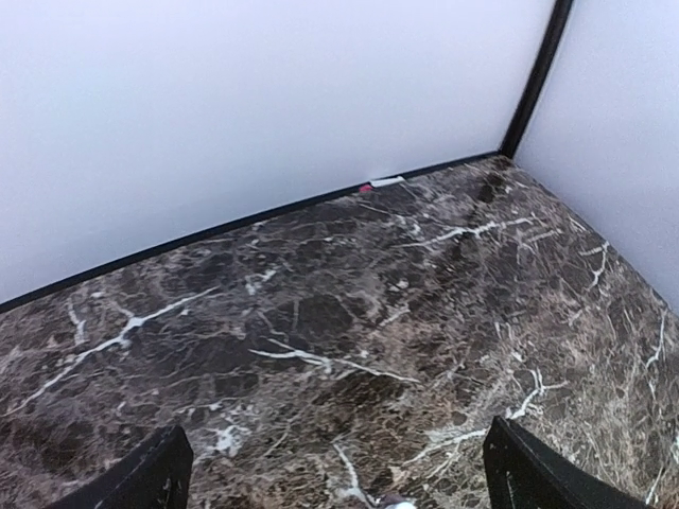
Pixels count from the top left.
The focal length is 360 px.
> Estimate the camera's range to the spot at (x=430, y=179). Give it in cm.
59.7 cm
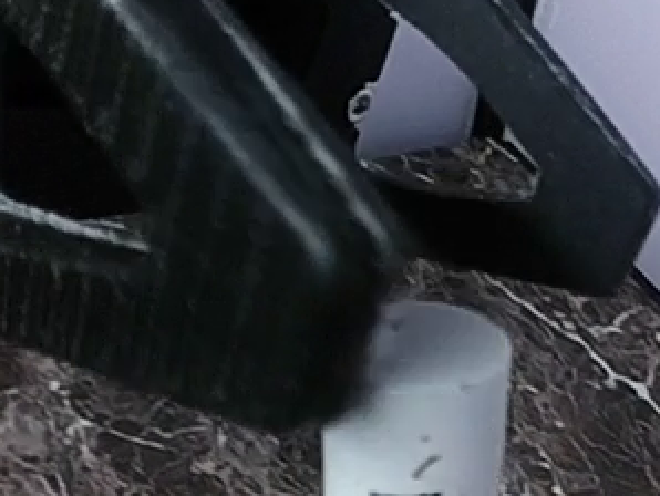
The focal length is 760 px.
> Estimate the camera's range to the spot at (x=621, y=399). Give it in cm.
56.0 cm
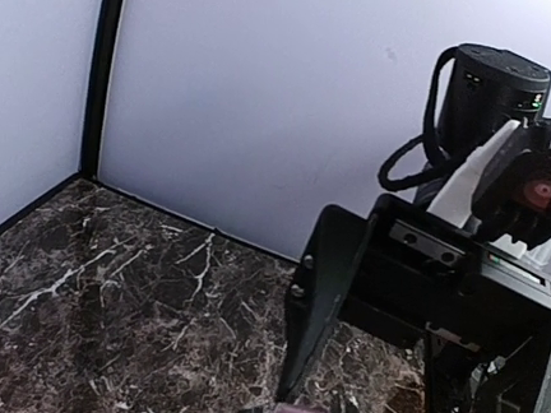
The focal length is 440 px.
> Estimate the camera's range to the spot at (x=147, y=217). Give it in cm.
77.3 cm
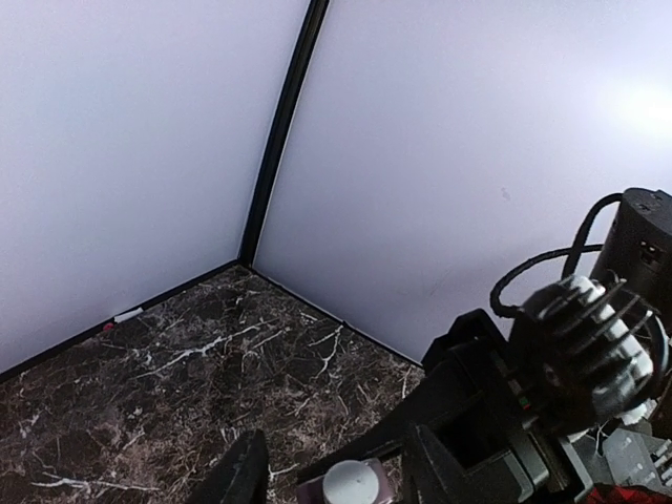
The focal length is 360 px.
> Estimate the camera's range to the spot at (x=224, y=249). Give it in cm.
84.9 cm
